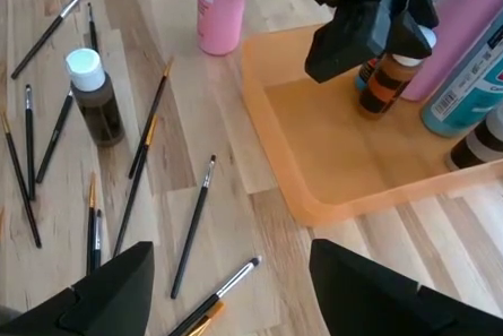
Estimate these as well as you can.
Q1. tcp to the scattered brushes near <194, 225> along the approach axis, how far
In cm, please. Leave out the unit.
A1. 20.0

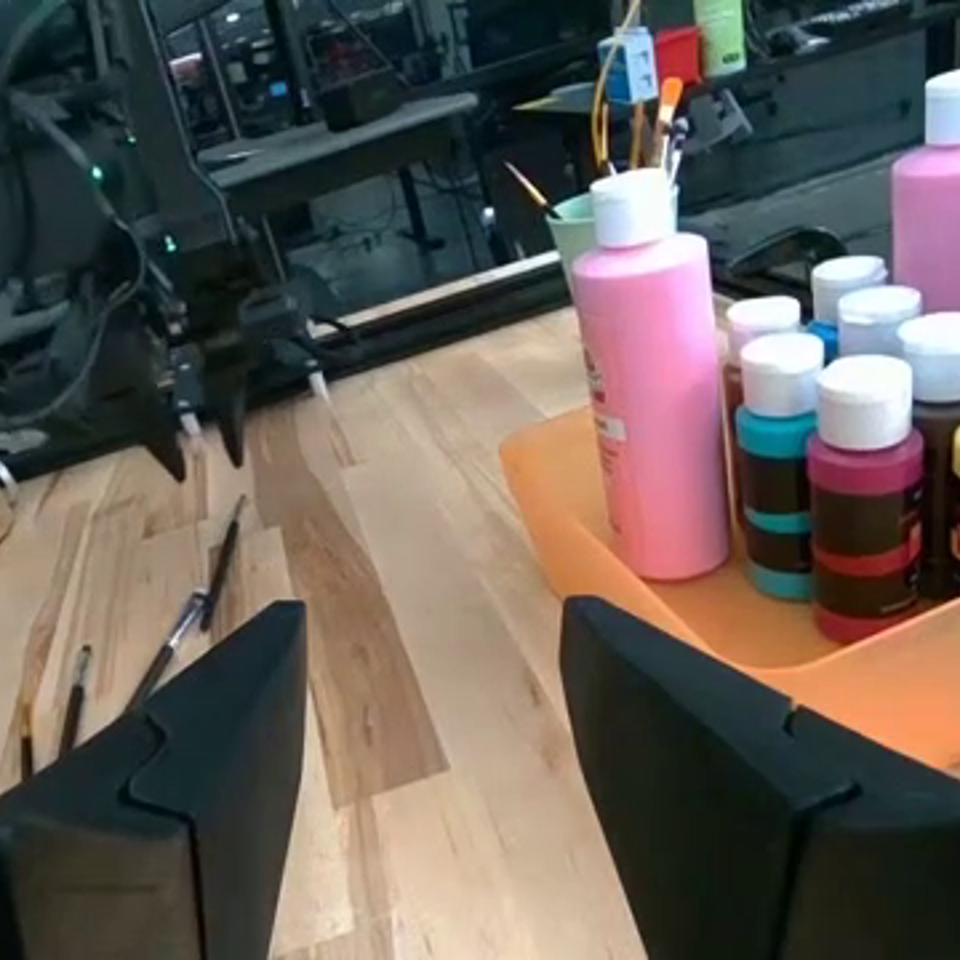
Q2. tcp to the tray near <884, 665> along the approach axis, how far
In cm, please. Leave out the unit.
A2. 9.4

